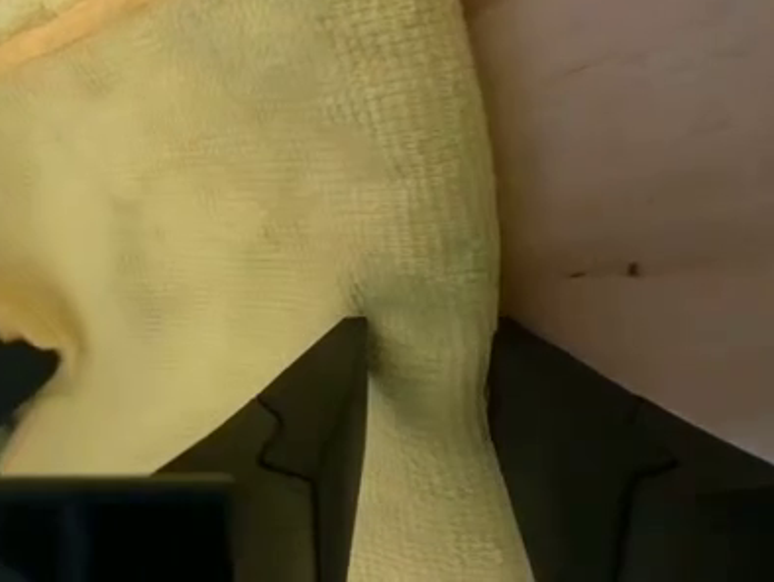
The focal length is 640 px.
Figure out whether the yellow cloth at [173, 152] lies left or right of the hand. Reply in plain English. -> I'm going with left.
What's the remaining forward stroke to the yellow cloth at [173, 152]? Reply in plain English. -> Roughly 2.9cm ahead of the tips.
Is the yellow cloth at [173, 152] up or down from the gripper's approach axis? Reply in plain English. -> You'd move up.
